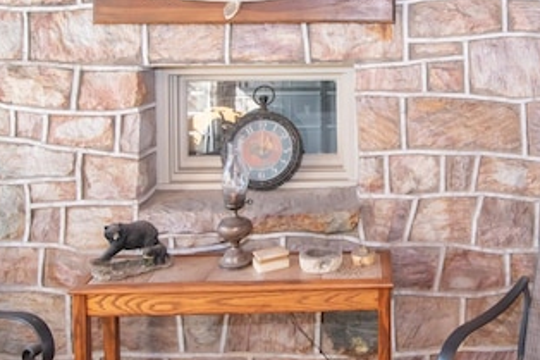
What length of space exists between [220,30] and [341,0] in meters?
0.49

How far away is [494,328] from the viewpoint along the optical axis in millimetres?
2761

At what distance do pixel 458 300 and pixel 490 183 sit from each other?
0.49 m

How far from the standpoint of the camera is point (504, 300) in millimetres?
2309

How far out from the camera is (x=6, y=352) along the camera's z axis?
302 cm

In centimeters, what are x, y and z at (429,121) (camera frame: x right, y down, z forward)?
(63, -23, 271)

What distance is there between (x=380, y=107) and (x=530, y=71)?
1.99ft

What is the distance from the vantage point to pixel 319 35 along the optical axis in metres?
2.73

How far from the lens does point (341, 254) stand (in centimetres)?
255

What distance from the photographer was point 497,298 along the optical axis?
108 inches

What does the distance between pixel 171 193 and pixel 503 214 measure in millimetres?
1384

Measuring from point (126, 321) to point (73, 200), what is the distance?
52cm

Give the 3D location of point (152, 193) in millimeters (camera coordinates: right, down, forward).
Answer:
(-483, 54, 3030)

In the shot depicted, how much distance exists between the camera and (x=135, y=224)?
2594mm

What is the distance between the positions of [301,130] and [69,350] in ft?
4.24

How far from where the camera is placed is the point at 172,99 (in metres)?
3.09

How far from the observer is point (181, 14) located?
8.95 feet

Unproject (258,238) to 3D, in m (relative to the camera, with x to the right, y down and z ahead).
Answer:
(-0.04, 0.23, 2.84)
